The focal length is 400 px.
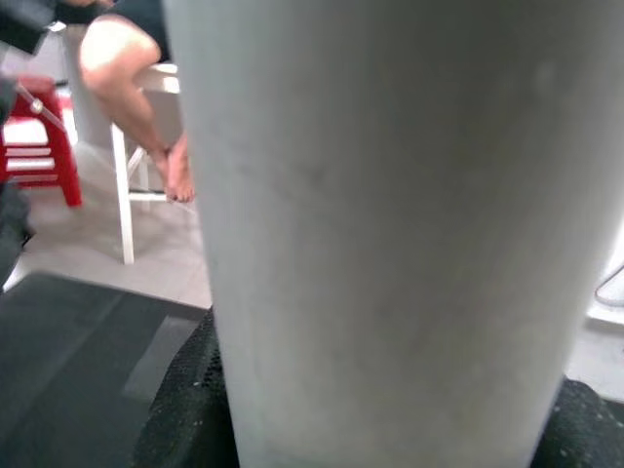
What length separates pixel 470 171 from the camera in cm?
4.3

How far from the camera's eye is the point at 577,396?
0.066m

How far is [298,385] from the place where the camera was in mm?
58

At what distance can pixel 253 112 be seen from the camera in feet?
0.148

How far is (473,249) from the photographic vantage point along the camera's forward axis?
4.7cm

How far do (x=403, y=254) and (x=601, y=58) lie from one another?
28 mm

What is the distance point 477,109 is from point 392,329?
0.093 ft

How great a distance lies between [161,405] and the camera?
2.38 inches

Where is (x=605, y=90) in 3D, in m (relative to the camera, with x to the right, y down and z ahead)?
(0.030, -0.015, 0.042)

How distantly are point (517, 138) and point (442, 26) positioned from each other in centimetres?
1.4

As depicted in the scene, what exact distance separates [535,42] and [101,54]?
111.3cm

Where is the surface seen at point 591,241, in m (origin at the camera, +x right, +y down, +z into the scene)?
(0.035, 0.001, 0.051)

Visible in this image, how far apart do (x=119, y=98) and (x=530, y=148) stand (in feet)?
3.699

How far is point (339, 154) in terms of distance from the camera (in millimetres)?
44

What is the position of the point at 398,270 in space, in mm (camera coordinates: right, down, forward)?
(10, 5, 48)

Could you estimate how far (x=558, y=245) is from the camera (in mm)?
48

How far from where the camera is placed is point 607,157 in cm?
4.5

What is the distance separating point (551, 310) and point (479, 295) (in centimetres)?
1.2

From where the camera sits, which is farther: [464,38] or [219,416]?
[219,416]

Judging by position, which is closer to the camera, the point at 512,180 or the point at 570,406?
the point at 512,180
